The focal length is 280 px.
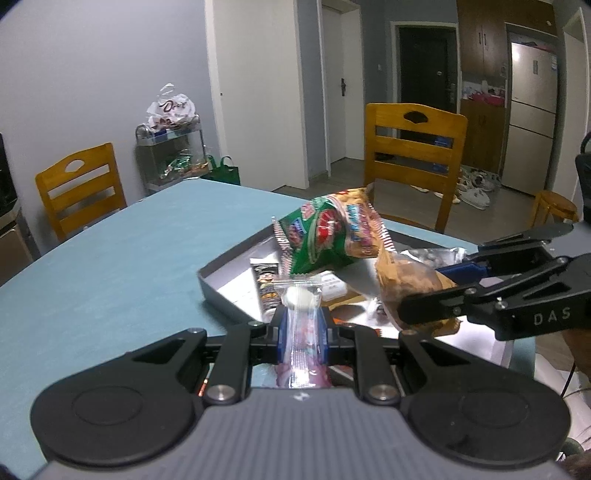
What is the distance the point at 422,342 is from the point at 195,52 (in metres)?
1.84

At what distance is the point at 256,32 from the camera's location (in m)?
1.68

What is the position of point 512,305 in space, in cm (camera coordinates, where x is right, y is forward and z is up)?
(9.9, 10.2, -2.7)

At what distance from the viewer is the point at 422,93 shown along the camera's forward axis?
317.6 cm

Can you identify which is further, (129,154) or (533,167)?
(533,167)

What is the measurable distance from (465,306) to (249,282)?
240 millimetres

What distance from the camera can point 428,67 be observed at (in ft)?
9.57

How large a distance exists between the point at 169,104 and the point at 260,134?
1.07m

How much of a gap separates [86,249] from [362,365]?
1.888 ft

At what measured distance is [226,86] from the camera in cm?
167.4

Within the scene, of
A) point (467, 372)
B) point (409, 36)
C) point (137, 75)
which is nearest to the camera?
point (467, 372)

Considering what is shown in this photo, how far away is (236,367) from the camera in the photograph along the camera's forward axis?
0.238 ft

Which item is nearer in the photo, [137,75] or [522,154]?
[137,75]

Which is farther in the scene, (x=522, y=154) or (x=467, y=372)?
(x=522, y=154)

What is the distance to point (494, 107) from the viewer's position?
235.9 centimetres

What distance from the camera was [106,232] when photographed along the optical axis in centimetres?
48.8

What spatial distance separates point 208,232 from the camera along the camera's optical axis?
1.472 feet

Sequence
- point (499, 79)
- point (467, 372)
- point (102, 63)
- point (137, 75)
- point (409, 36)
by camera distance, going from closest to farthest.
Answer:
1. point (467, 372)
2. point (102, 63)
3. point (137, 75)
4. point (499, 79)
5. point (409, 36)

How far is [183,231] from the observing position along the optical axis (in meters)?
0.46

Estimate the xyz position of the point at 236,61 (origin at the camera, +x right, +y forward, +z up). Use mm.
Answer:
(-469, 1642, 1328)

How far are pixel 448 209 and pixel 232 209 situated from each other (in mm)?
866

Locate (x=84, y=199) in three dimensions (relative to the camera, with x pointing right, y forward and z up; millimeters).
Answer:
(-1059, 1044, 231)

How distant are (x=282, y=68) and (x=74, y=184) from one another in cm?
183.6
